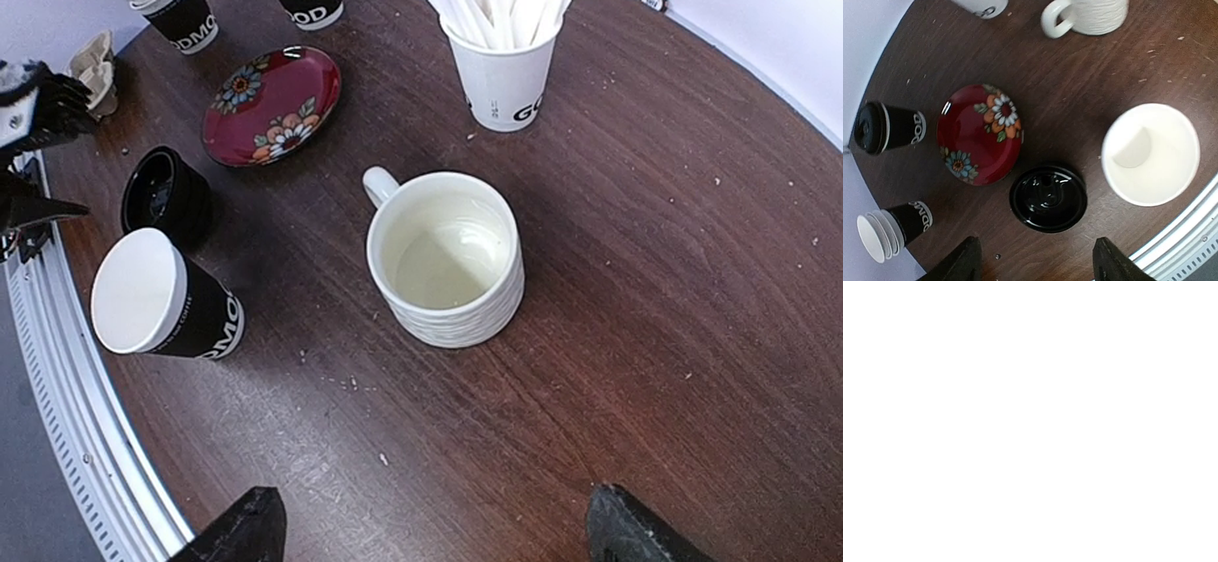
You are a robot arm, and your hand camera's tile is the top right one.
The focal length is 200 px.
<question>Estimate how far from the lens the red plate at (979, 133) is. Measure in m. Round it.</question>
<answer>0.30 metres.</answer>
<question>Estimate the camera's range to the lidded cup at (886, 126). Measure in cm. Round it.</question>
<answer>24 centimetres.</answer>
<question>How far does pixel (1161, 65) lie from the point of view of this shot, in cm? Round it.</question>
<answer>22 centimetres.</answer>
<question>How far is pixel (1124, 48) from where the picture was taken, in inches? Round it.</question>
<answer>9 inches.</answer>
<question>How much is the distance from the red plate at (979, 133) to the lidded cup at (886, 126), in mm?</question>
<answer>149 millimetres.</answer>
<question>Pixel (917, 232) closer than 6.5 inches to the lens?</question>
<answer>No.</answer>
